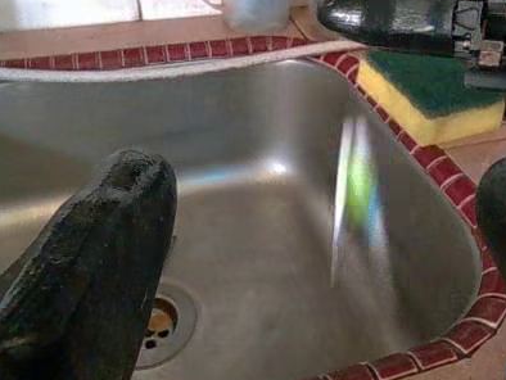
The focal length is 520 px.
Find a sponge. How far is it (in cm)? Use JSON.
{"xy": [429, 93], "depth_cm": 37.5}
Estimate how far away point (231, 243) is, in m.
0.497
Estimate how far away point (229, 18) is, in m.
0.506
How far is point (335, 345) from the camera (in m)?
0.417
